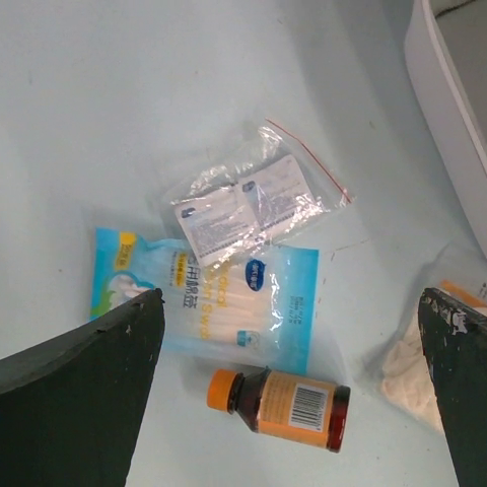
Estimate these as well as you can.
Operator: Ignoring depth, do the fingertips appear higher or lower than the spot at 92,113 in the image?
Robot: Lower.
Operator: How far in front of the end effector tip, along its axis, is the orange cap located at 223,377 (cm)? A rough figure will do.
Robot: Around 5 centimetres.
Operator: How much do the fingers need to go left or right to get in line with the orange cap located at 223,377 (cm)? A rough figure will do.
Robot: Left 5 centimetres.
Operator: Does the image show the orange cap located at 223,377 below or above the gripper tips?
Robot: Below.
